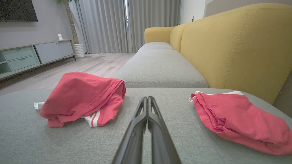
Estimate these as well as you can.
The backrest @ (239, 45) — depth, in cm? It's about 44.8 centimetres away.
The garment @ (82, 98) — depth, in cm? It's about 25.7 centimetres away.
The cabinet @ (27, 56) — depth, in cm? It's about 166.8 centimetres away.
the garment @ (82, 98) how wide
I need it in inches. I'd say 4.3 inches.
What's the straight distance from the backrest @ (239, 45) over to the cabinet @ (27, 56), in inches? That's roughly 101.2 inches.
